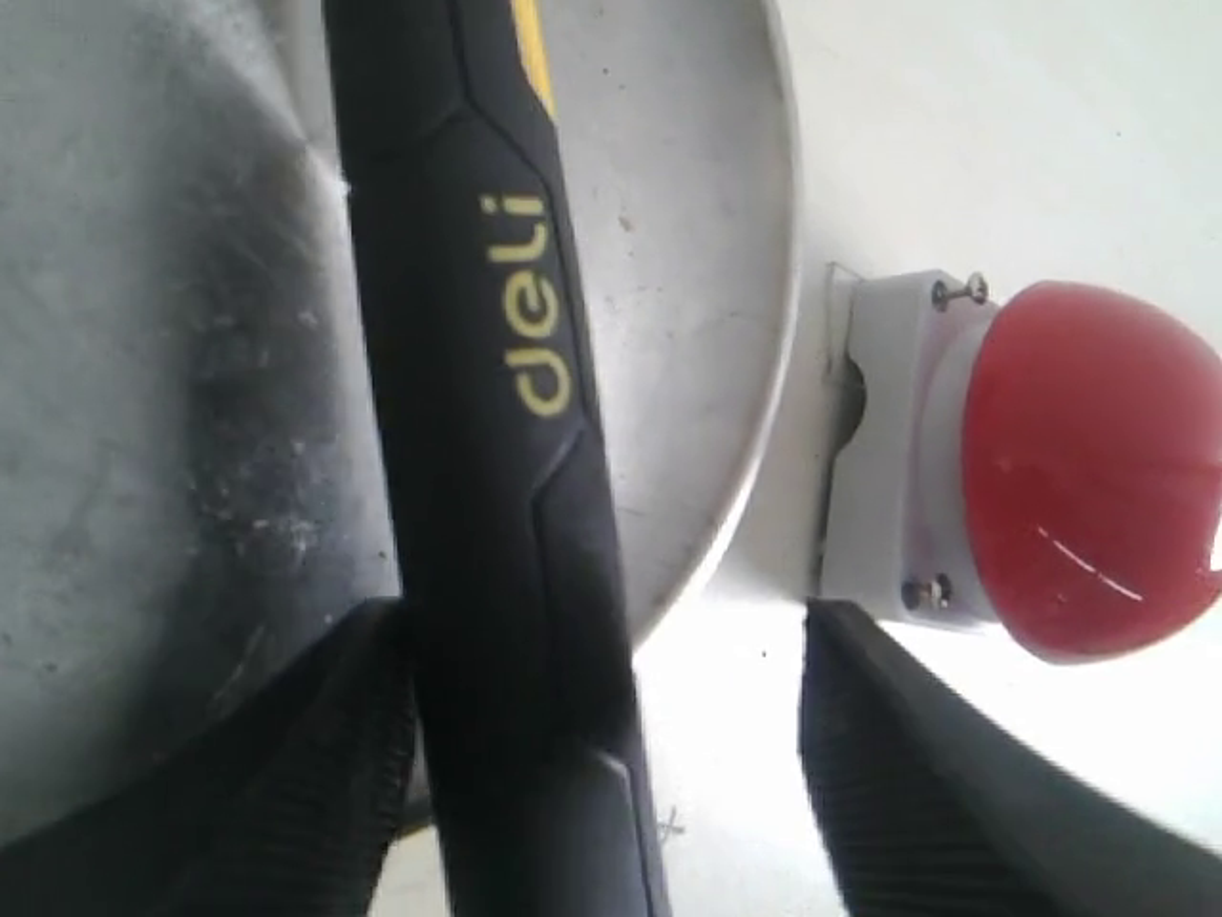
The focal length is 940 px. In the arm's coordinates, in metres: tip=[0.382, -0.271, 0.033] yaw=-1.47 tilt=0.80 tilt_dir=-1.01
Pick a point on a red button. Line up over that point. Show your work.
Red button: at (1093, 421)
Where the gripper would land: (422, 601)
Error right in the picture ≈ 0.125 m
Error up in the picture ≈ 0.028 m
Picture right, in the arm's axes = (cos(yaw), sin(yaw)) = (cos(-1.47), sin(-1.47)) = (0.101, -0.995)
Picture up, in the arm's axes = (-sin(yaw), cos(yaw)) = (0.995, 0.101)
Move = error right × picture right + error up × picture up = 0.125 × (0.101, -0.995) + 0.028 × (0.995, 0.101) = (0.040, -0.122) m
Target = tip + move = (0.382, -0.271) + (0.040, -0.122) = (0.422, -0.393) m
Length of the move = √(0.040² + (-0.122)²) = 0.128 m
Lined up to begin with (within 0.02 m)? 0.128 ≥ 0.02, so no
